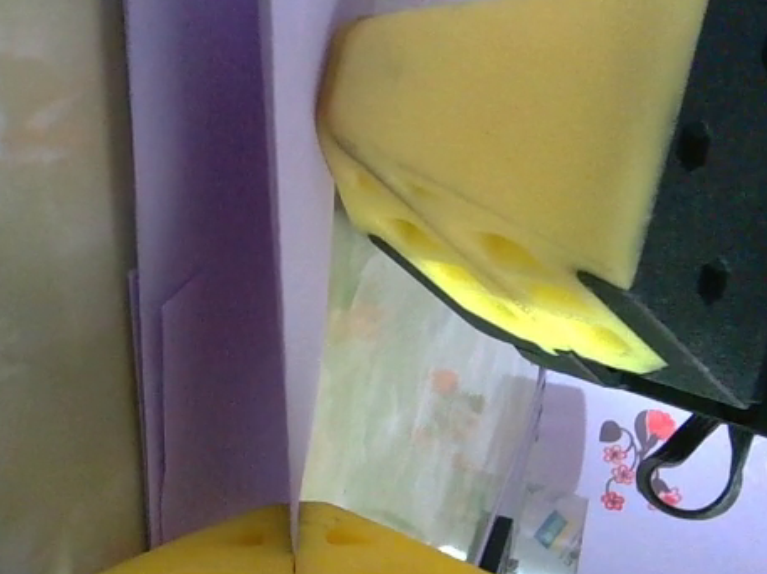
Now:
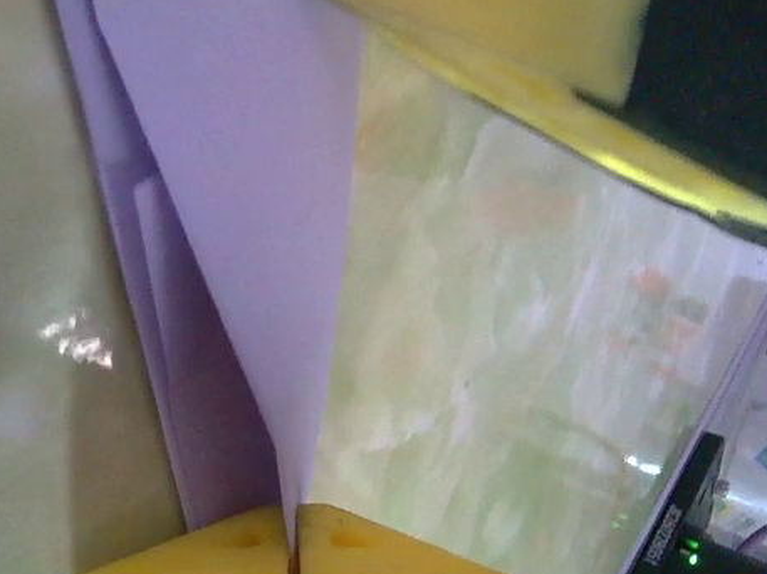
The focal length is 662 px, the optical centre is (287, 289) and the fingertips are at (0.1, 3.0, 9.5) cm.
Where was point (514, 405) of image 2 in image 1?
[375, 506]
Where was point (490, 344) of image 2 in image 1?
[362, 453]
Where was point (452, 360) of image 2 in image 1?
[336, 470]
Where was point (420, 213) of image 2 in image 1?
[323, 342]
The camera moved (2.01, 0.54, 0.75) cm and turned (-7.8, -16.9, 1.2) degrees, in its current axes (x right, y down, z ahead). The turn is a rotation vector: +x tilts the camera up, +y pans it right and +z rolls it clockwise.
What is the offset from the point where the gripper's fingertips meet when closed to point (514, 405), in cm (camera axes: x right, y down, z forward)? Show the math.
Same point in image 1: (375, 506)
Lens distortion: small
Corrected for the turn = (375, 506) rotated by (7.8, 16.9, -1.2) degrees = (585, 420)
Parallax in x = 585 - 514 = 71 px
Pixels from centre = 585 - 287 = 298 px
Depth = (focal length * move right - pixels from centre * move ahead) / parallax = (662 * 2.01 - 298 * 0.75) / 71 = (1330.62 - 223.5) / 71 = 1107.12 / 71 = 15.6 cm
Right of the camera = (x - centre x) * depth / focal length = (514 - 287) * 15.6 / 662 = 5.3 cm
Down from the camera = (y - centre y) * depth / focal length = (405 - 289) * 15.6 / 662 = 2.7 cm
From the fingertips = (right, down, depth) - fingertips = (5.3, 2.7, 15.6) - (0.1, 3.0, 9.5) = (5.2, -0.3, 6.1) cm
Is that point where the fingertips would close? no
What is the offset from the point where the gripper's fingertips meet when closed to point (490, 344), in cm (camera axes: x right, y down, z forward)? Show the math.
Same point in image 1: (362, 453)
Lens distortion: small
Corrected for the turn = (362, 453) rotated by (7.8, 16.9, -1.2) degrees = (571, 365)
Parallax in x = 571 - 490 = 81 px
Pixels from centre = 571 - 287 = 284 px
Depth = (focal length * move right - pixels from centre * move ahead) / parallax = (662 * 2.01 - 284 * 0.75) / 81 = (1330.62 - 213) / 81 = 1117.62 / 81 = 13.8 cm
Right of the camera = (x - centre x) * depth / focal length = (490 - 287) * 13.8 / 662 = 4.2 cm
Down from the camera = (y - centre y) * depth / focal length = (344 - 289) * 13.8 / 662 = 1.1 cm
From the fingertips = (right, down, depth) - fingertips = (4.2, 1.1, 13.8) - (0.1, 3.0, 9.5) = (4.1, -1.9, 4.3) cm
Is that point where the fingertips would close? no
